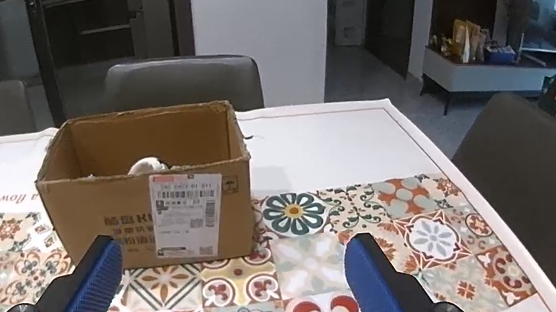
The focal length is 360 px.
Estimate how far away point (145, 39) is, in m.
1.718
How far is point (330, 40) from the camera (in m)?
3.545
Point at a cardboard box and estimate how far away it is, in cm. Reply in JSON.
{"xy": [179, 214], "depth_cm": 38.6}
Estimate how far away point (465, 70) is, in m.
2.029
